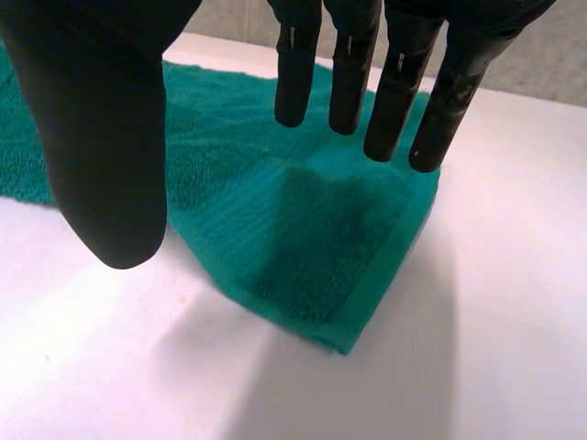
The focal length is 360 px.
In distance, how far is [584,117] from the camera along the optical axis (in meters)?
0.498

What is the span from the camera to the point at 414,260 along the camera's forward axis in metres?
0.230

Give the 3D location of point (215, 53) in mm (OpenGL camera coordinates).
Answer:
(-123, 271, -596)

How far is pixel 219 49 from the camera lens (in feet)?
2.053

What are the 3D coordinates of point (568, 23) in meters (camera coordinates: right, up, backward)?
(0.404, 0.282, -0.522)

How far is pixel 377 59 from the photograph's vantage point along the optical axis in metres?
0.627

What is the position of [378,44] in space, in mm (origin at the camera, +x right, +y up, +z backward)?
(151, 296, -615)

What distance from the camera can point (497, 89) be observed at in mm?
592

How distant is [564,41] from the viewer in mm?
533

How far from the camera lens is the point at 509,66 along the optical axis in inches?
22.49

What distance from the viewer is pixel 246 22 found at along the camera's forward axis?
0.679m

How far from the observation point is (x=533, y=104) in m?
0.525
